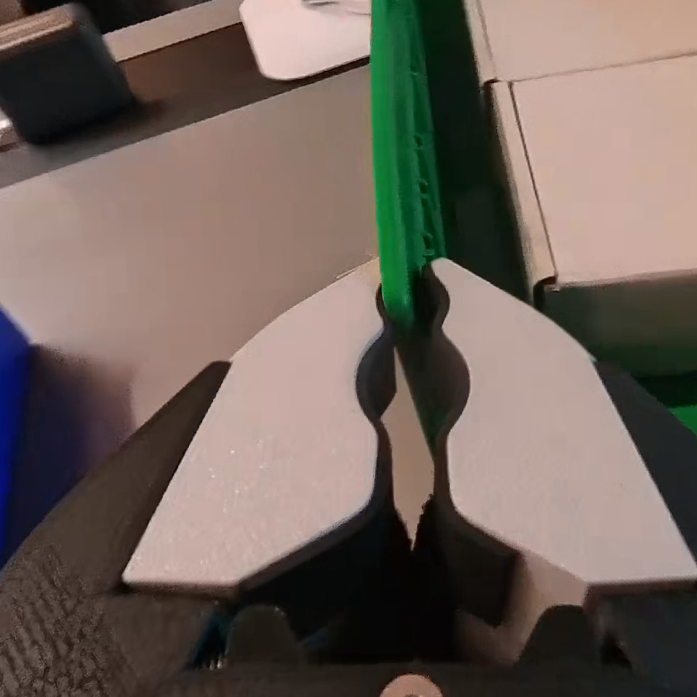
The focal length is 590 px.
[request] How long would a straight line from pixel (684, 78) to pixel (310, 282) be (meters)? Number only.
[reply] 0.168
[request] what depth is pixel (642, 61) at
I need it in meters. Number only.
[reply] 0.202
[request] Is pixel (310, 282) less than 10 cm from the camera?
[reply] No
